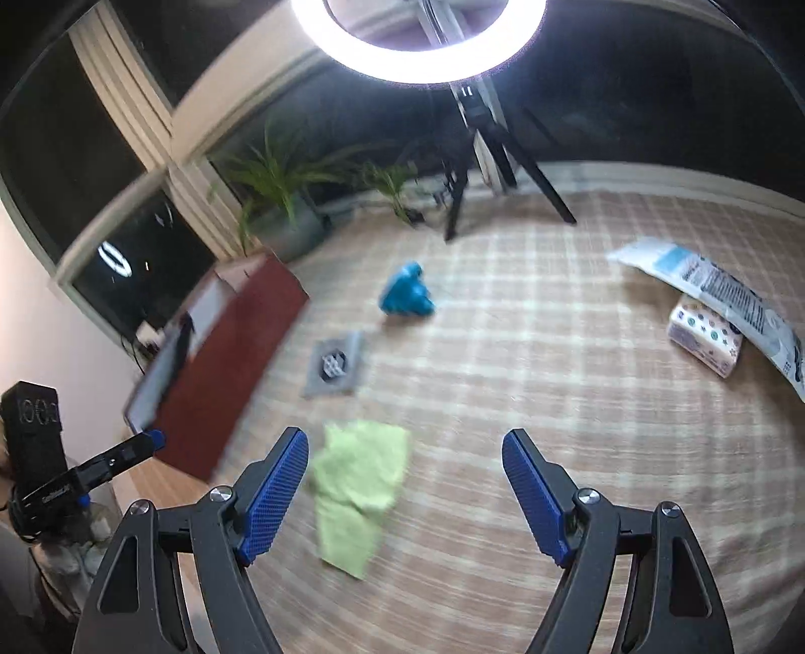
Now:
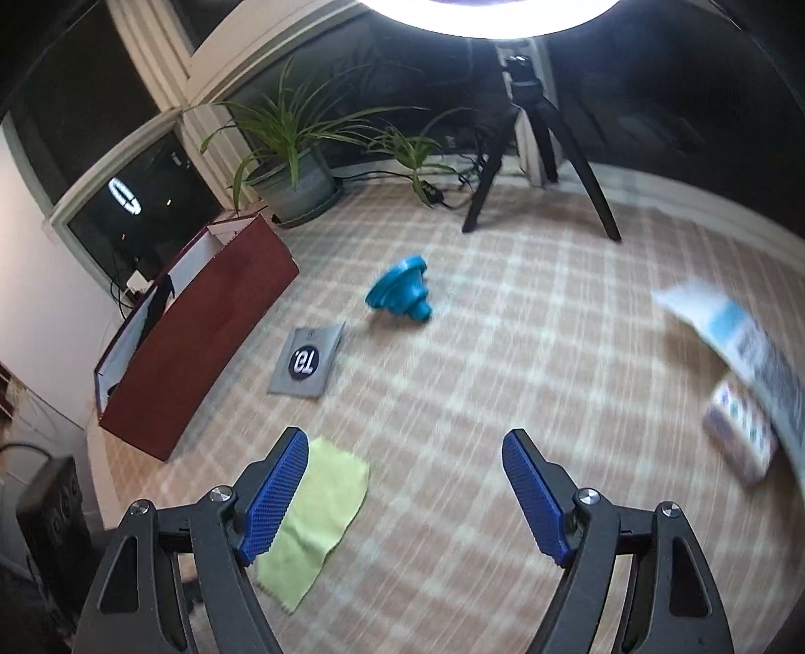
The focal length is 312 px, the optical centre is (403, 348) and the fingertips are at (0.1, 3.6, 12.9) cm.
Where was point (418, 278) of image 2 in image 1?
[417, 280]
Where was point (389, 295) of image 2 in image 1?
[396, 297]
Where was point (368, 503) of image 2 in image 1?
[415, 460]
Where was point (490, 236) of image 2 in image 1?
[468, 241]
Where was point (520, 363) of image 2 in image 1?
[512, 329]
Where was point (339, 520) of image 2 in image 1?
[391, 481]
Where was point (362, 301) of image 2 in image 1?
[373, 308]
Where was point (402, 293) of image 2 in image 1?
[406, 293]
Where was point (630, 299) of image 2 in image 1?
[591, 265]
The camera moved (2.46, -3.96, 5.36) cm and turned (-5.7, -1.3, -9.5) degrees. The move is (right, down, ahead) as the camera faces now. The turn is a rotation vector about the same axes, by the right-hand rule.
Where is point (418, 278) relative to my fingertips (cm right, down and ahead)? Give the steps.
Match in image 1: (417, 280)
Lens distortion: small
With the camera's turn undone = (417, 280) rotated by (5.7, 1.3, 9.5) degrees = (439, 251)
Shift in y = 251 - 278 = -27 px
Pixels from centre = 251 - 348 = -97 px
Depth = (focal length * move down - pixels from centre * move ahead) / shift = (312 * (-3.96) - (-97) * 5.36) / (-27) = (-1235.52 - (-519.92)) / (-27) = -715.6 / (-27) = 26.5 cm
Right of the camera = (x - centre x) * depth / focal length = (418 - 403) * 26.5 / 312 = 1.3 cm
Down from the camera = (y - centre y) * depth / focal length = (278 - 348) * 26.5 / 312 = -5.9 cm
From the fingertips = (right, down, depth) - fingertips = (1.3, -5.9, 26.5) - (0.1, 3.6, 12.9) = (1.2, -9.5, 13.6) cm
Between the fingers? no
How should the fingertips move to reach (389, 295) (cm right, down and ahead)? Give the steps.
Match in image 1: (396, 297)
Lens distortion: small
With the camera's turn undone = (396, 297) rotated by (5.7, 1.3, 9.5) degrees = (414, 265)
Shift in y = 265 - 295 = -30 px
Pixels from centre = 265 - 348 = -83 px
Depth = (focal length * move down - pixels from centre * move ahead) / shift = (312 * (-3.96) - (-83) * 5.36) / (-30) = (-1235.52 - (-444.88)) / (-30) = -790.64 / (-30) = 26.4 cm
Right of the camera = (x - centre x) * depth / focal length = (389 - 403) * 26.4 / 312 = -1.2 cm
Down from the camera = (y - centre y) * depth / focal length = (295 - 348) * 26.4 / 312 = -4.5 cm
From the fingertips = (right, down, depth) - fingertips = (-1.2, -4.5, 26.4) - (0.1, 3.6, 12.9) = (-1.3, -8.1, 13.5) cm
Between the fingers? no
